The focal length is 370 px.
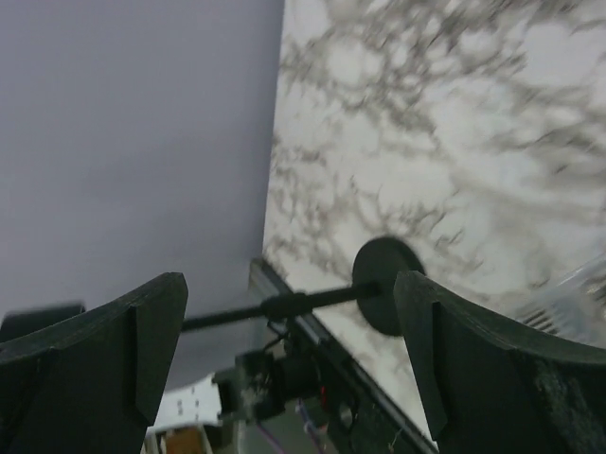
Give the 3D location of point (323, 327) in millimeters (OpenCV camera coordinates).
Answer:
(26, 145, 547)

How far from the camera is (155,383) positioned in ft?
0.383

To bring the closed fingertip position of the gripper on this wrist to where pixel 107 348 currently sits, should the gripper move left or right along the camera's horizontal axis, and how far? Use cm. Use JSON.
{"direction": "left", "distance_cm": 4.2}

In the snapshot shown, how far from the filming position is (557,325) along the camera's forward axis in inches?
9.44

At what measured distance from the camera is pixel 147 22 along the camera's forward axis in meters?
0.550

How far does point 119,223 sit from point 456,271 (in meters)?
0.548

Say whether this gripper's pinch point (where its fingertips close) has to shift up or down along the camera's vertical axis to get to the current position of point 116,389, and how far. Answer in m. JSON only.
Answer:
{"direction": "down", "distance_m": 0.021}

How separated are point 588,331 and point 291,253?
43.7 centimetres

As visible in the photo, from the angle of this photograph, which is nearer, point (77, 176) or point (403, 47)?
point (403, 47)

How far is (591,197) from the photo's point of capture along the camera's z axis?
23.6cm

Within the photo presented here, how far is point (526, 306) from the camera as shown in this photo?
27.5cm

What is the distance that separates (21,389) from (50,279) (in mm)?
674

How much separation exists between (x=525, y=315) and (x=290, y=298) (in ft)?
0.613

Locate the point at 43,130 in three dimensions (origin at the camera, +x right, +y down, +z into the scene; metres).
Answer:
(-0.385, -0.145, 0.538)

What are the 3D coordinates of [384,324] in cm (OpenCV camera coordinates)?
(8.7, 10.5, 40.8)

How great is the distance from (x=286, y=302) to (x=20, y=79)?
1.633 feet

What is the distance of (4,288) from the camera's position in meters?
0.590

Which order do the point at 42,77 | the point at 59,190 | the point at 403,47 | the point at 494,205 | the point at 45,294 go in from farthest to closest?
the point at 45,294, the point at 59,190, the point at 42,77, the point at 403,47, the point at 494,205

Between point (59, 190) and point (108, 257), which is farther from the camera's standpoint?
point (108, 257)

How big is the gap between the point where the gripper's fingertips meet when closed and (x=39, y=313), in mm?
175

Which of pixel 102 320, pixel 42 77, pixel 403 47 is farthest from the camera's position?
pixel 42 77

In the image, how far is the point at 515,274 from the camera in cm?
28.4

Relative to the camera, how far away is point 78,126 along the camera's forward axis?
1.824 feet

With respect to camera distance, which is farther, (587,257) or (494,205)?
(494,205)

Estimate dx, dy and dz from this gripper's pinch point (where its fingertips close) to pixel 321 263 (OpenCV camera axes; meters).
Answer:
(0.029, 0.030, 0.389)

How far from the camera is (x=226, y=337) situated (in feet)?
2.749

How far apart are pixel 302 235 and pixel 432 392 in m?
0.478
